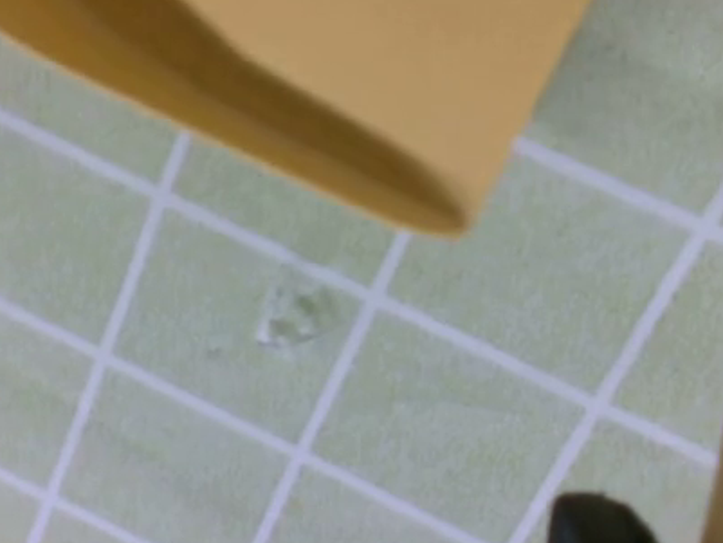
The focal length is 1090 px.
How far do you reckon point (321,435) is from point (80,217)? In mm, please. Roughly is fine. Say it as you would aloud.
sixty-eight millimetres

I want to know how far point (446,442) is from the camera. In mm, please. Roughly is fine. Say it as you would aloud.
two hundred twenty-three millimetres

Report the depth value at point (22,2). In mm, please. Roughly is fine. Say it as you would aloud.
two hundred nine millimetres

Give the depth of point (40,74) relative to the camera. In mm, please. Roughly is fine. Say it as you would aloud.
two hundred fifteen millimetres

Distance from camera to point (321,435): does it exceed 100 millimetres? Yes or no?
yes

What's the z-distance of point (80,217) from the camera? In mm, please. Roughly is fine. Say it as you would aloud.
two hundred twenty-three millimetres

